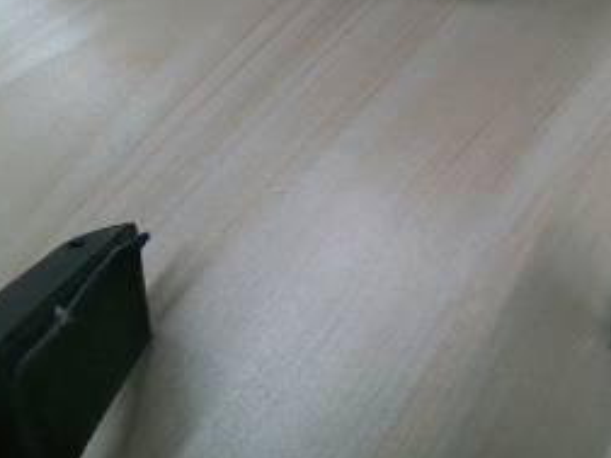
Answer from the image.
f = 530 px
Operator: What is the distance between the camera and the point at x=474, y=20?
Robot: ~141 mm
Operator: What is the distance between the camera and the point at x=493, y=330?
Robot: ~104 mm
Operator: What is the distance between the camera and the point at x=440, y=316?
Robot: ~106 mm
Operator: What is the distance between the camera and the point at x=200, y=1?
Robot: ~147 mm
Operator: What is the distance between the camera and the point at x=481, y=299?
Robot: ~107 mm
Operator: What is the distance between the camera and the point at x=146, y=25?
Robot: ~144 mm
